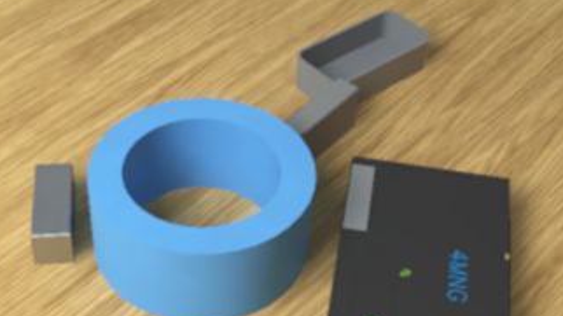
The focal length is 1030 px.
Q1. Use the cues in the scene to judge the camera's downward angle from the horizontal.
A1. around 42°

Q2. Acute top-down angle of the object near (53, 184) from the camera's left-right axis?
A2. around 82°

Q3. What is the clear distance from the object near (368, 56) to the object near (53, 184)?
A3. around 6 inches

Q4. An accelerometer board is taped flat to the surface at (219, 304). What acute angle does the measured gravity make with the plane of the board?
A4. around 0°

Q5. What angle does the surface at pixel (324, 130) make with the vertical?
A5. around 1°

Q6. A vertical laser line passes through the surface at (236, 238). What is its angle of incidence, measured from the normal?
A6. around 0°

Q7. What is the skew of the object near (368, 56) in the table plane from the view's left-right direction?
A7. around 40°

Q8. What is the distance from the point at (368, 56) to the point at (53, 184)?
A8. around 9 inches

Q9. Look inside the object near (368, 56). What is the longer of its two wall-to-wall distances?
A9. around 3 inches

